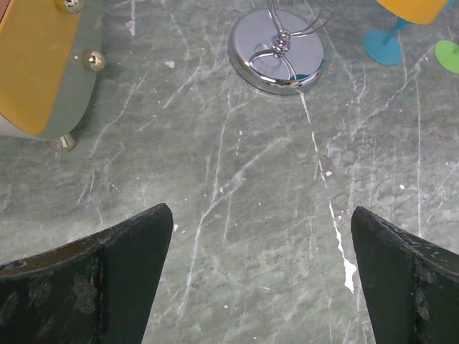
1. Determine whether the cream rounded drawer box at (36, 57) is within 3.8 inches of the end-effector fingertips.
no
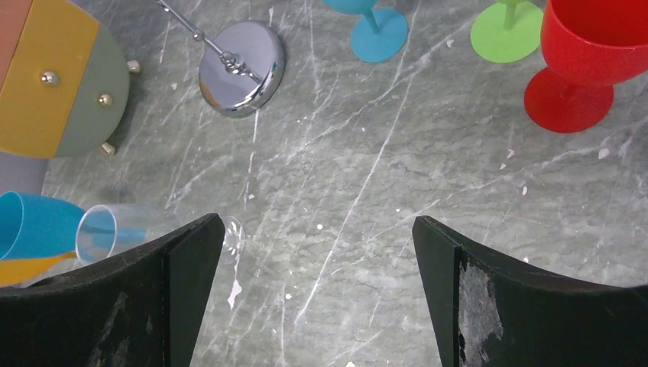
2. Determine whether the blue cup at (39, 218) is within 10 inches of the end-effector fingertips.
no
